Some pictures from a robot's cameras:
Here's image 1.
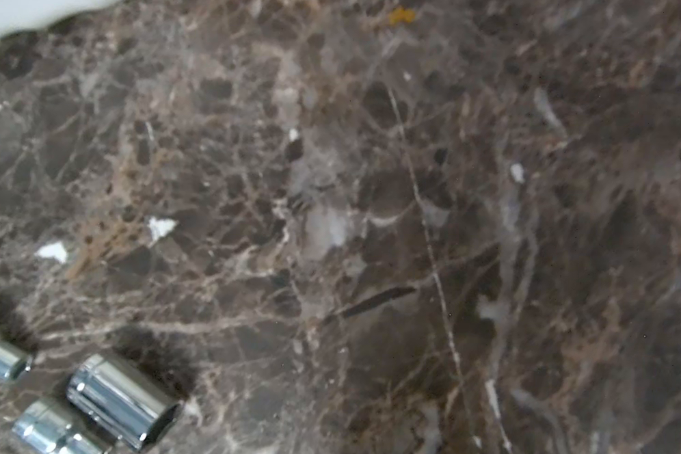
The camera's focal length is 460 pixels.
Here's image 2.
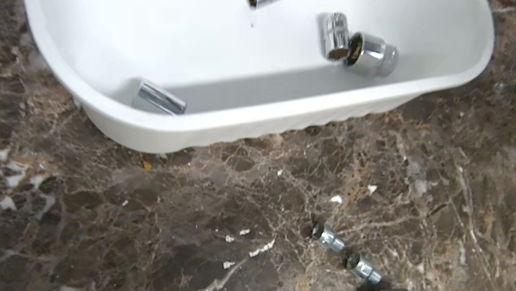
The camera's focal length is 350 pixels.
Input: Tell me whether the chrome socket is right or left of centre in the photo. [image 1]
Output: left
